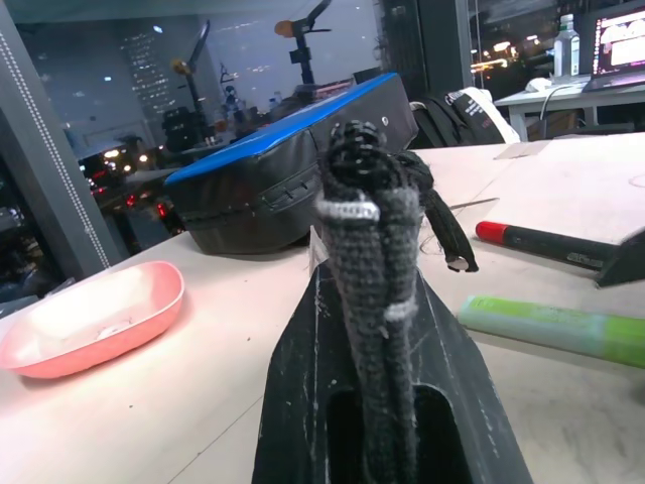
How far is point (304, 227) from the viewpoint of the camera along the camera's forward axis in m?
0.443

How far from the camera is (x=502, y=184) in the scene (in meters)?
0.501

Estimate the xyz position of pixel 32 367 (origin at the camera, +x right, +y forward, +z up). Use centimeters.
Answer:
(-22.8, 31.1, -9.6)

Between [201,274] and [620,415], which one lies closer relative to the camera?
[620,415]

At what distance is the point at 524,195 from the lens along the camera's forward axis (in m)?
0.446

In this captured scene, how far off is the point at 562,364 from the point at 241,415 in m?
0.182

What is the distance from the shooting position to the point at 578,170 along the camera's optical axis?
47.3 centimetres

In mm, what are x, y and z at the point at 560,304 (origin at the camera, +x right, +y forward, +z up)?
(154, 256, -38)

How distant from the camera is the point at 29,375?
1.043 ft

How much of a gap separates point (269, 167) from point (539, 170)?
1.144ft

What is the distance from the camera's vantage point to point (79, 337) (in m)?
0.379

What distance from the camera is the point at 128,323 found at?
38.3 centimetres

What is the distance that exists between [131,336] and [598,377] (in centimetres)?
32.4

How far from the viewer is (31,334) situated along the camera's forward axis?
35.9 centimetres

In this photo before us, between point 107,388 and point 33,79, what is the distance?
698 millimetres

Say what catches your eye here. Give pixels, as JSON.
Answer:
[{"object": "fabric", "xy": [368, 332]}]

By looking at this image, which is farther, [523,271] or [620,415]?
[523,271]

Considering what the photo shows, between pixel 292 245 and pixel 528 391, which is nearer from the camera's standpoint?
pixel 528 391
